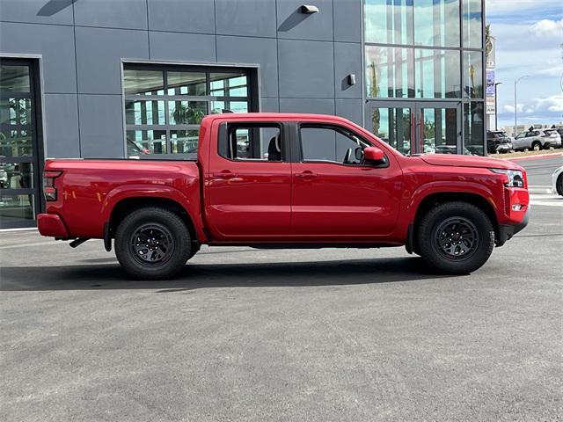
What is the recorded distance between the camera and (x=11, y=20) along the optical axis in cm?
1515

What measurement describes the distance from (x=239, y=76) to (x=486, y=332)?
13.4 meters

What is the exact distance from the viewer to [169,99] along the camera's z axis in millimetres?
17203

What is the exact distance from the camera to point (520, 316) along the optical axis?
6.32m

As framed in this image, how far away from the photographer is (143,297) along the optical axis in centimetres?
755

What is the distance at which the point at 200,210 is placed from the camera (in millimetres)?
8531

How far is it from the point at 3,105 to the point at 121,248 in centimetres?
860

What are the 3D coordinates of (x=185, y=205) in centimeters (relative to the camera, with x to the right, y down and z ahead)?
(-114, -7, 849)

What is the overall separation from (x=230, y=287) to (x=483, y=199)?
3.22 meters

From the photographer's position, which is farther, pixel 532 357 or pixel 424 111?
pixel 424 111

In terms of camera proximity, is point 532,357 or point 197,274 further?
point 197,274

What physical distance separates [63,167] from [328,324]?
4.04m

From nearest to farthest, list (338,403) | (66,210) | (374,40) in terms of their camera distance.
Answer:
(338,403), (66,210), (374,40)

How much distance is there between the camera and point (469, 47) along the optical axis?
21.6m

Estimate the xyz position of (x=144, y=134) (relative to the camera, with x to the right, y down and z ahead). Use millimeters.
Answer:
(-3235, -1800, 17031)

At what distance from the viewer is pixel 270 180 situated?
335 inches

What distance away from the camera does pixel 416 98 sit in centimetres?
2061

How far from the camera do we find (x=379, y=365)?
4.96 m

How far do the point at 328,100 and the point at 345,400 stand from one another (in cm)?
1520

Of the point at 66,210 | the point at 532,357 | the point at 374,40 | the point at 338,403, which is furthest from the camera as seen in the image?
the point at 374,40

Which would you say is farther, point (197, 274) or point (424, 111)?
point (424, 111)

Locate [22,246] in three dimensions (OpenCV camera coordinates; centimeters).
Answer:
(-452, 62, 1257)

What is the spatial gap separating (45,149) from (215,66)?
4612 millimetres
